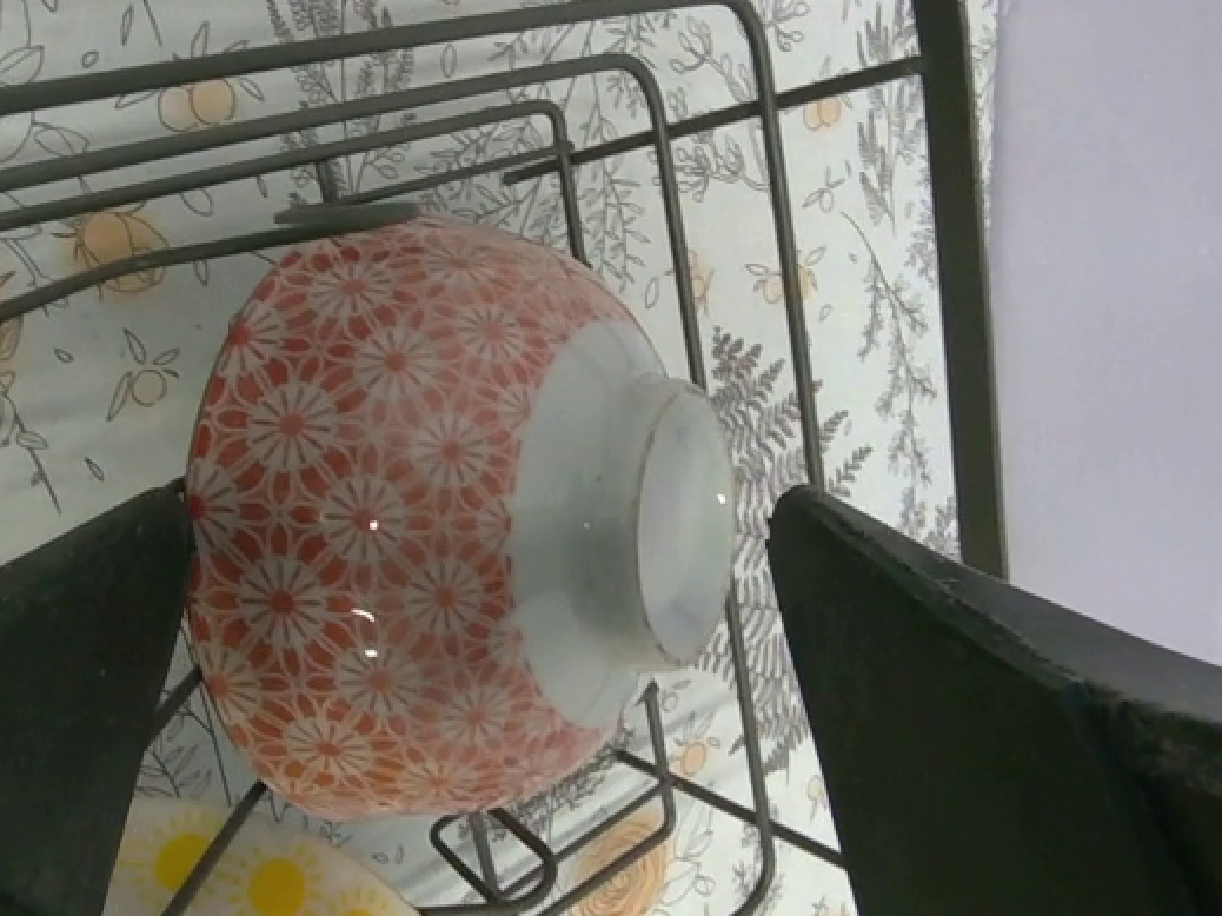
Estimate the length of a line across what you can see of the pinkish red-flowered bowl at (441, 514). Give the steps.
Actual span ≈ 9.7 cm
Edge pixels: (455, 219), (465, 812)
Apparent span = √((465 - 455)² + (812 - 219)²) = 593 px
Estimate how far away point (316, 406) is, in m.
0.149
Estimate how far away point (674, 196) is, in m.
0.295
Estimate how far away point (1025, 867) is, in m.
0.079
